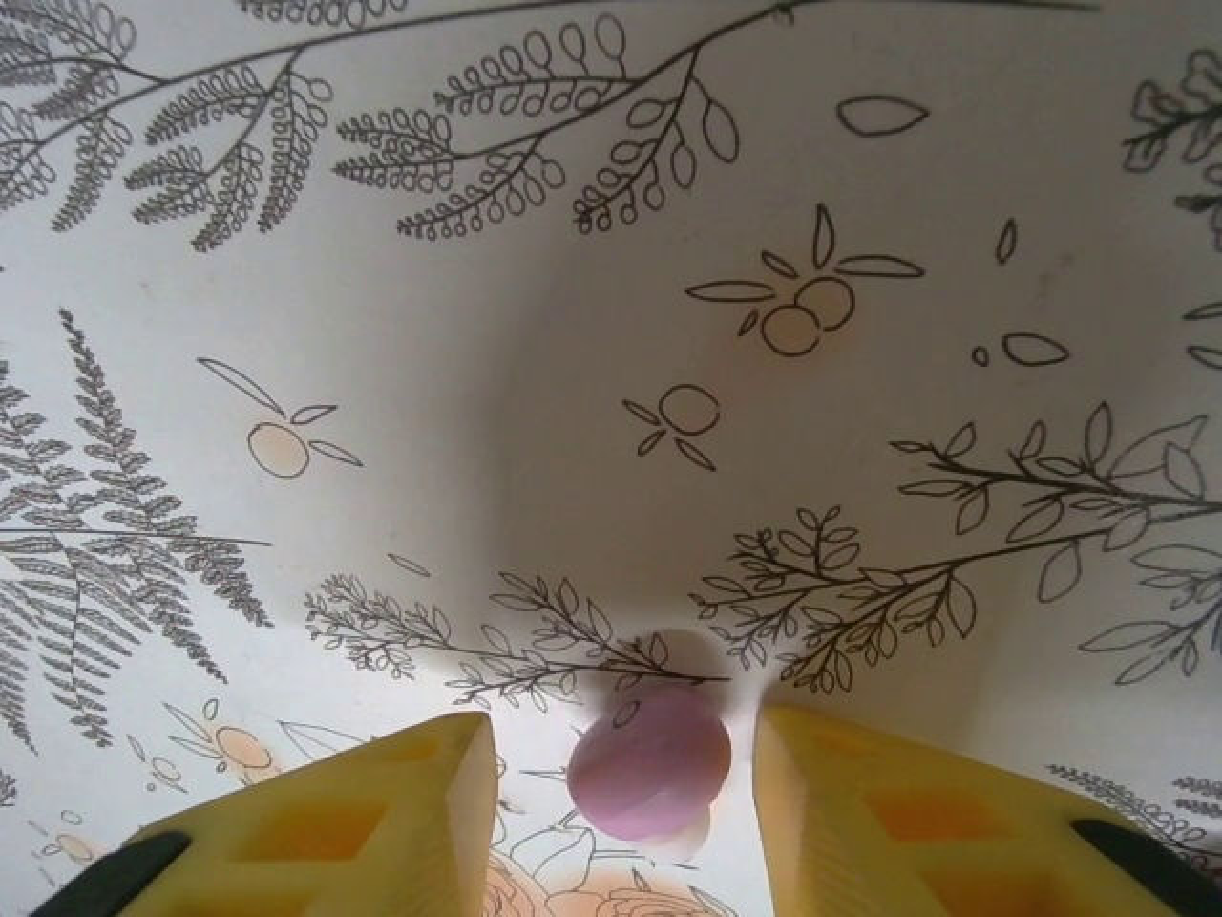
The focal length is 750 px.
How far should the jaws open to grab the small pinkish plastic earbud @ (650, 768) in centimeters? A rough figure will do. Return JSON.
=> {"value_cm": 2}
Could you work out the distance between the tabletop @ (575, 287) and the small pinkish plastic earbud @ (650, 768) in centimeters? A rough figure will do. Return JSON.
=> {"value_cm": 5}
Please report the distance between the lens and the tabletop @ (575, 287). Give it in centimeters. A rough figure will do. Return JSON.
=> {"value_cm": 7}
